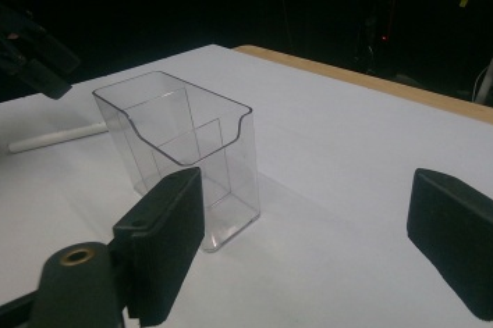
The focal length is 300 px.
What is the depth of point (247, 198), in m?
0.238
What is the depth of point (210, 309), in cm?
19.8
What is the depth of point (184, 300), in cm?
20.4
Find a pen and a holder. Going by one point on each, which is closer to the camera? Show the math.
Pen: pixel (57, 138), depth ≈ 36.8 cm
Holder: pixel (180, 149), depth ≈ 22.5 cm
Compare the depths: 22.5 < 36.8
Closer to the camera: holder
